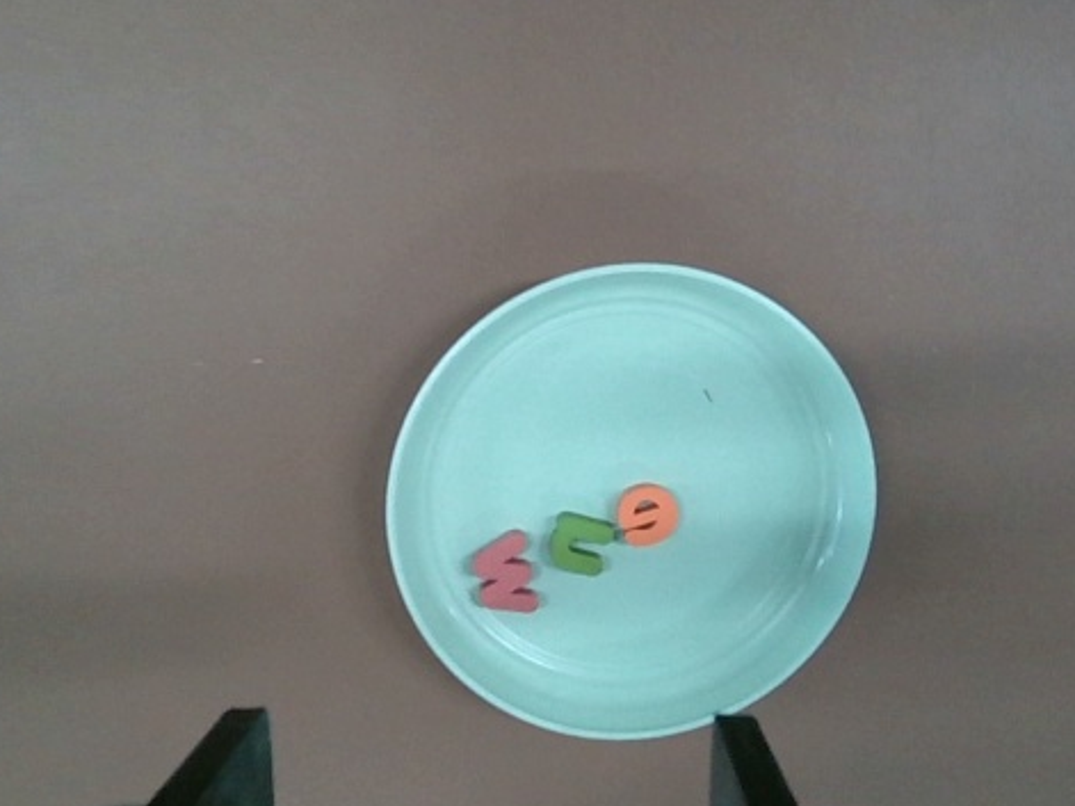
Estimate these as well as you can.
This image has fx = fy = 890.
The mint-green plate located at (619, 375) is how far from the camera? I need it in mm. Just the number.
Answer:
364
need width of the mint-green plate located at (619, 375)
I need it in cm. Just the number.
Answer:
19.7
